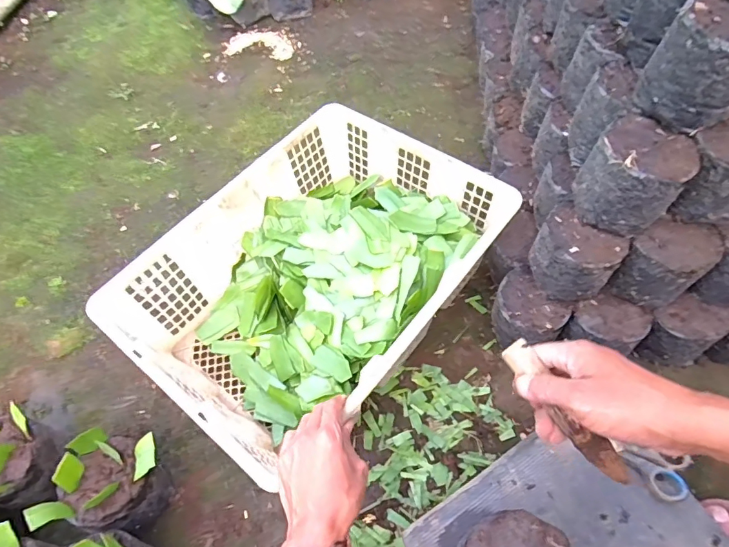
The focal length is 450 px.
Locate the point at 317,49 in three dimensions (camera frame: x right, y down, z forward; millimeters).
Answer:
(-111, -533, 1065)

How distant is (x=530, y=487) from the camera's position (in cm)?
45.9

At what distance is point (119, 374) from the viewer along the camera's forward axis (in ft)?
2.239

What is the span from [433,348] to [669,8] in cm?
48.3

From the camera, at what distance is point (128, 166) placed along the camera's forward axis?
0.925 metres

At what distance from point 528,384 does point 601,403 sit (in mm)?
66

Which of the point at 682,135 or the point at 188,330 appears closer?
the point at 682,135

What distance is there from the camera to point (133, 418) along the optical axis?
2.099ft

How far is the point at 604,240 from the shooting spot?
1.708 ft

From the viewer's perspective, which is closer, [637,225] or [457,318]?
[637,225]

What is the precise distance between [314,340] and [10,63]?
3.899 ft

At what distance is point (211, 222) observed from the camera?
2.086 feet

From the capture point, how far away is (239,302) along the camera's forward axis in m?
0.707

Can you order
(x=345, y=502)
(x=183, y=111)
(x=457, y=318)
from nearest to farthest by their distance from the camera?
1. (x=345, y=502)
2. (x=457, y=318)
3. (x=183, y=111)

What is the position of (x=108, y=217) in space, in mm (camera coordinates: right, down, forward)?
(-486, -107, 850)

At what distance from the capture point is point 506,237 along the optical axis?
2.136 ft

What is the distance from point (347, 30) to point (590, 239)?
85.6 cm

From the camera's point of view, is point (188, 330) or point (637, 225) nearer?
point (637, 225)

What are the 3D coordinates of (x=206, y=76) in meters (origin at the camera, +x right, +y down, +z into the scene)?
(-0.371, -0.463, 1.053)

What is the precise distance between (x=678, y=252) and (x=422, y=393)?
13.97 inches

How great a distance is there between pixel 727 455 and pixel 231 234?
606 millimetres

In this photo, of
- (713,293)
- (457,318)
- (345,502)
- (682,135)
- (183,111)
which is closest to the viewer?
(345,502)

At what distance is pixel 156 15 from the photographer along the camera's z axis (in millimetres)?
1212
